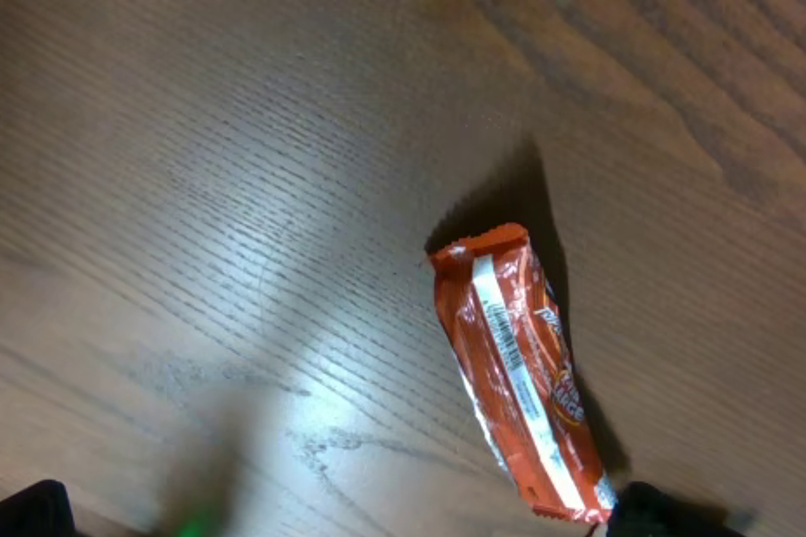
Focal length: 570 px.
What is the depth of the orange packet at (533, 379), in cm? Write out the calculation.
Actual size ≈ 4.7 cm
Edge pixels: (473, 402), (572, 365)
Size in pixels = √((572 − 473)² + (402 − 365)²) = 106 px
Distance from the camera = focal length × actual size ÷ size in pixels = 570 × 4.7 ÷ 106 = 25.3 cm
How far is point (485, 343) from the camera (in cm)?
24.2
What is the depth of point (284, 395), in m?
0.306
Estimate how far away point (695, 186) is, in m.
0.229
